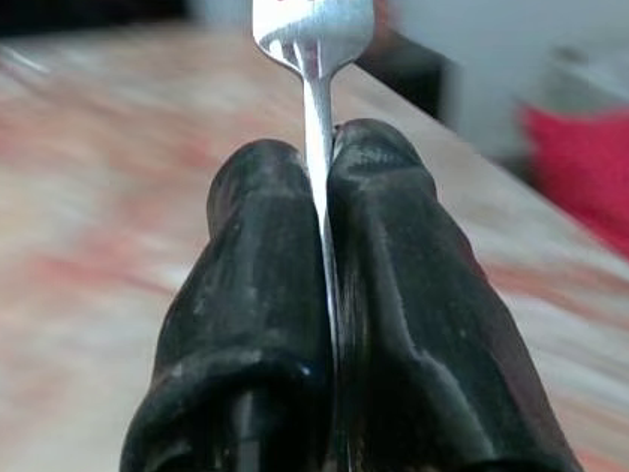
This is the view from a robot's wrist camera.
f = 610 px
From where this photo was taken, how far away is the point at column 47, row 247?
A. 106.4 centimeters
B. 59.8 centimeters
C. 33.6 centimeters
C. 33.6 centimeters
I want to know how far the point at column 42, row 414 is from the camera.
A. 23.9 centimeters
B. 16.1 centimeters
A. 23.9 centimeters
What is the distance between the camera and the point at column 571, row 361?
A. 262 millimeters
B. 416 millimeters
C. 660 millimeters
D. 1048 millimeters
A. 262 millimeters
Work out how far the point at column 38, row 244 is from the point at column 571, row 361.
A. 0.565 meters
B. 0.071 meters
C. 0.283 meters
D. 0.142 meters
C. 0.283 meters
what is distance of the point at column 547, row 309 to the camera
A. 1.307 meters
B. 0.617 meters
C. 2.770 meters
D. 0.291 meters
D. 0.291 meters
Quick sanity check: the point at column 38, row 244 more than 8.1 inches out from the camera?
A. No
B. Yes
B. Yes
